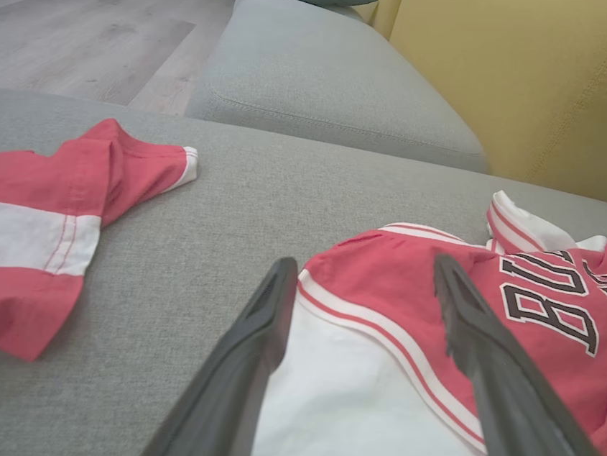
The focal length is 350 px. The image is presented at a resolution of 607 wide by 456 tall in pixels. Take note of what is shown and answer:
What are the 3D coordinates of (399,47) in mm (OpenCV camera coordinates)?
(370, -706, 1333)

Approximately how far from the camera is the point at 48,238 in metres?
0.207

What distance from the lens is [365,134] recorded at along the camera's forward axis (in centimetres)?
59.5

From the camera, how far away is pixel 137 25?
6.154 ft

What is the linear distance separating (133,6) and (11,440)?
2.518 m

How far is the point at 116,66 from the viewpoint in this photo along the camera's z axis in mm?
1423

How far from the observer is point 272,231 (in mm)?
263

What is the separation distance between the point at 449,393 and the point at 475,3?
1018 mm

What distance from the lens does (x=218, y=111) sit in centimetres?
57.2

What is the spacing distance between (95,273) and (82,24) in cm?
194.1

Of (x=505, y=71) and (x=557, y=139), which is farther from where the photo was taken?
(x=505, y=71)

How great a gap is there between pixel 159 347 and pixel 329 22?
4.012 ft

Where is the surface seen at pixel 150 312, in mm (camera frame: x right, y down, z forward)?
(-80, 45, 200)

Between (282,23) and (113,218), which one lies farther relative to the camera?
(282,23)

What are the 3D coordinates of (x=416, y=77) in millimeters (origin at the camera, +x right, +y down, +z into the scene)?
(298, -399, 898)

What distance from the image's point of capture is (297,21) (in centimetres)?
102.8

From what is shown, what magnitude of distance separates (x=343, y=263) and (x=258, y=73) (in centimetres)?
50.4

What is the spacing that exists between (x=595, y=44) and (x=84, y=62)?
155.7 centimetres

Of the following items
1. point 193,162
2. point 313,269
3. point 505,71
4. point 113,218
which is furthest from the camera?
point 505,71

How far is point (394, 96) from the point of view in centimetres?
67.7

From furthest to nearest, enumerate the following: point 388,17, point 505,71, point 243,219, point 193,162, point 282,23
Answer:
point 388,17
point 282,23
point 505,71
point 193,162
point 243,219

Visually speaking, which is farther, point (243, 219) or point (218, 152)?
point (218, 152)

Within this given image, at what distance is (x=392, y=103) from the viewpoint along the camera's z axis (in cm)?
65.2
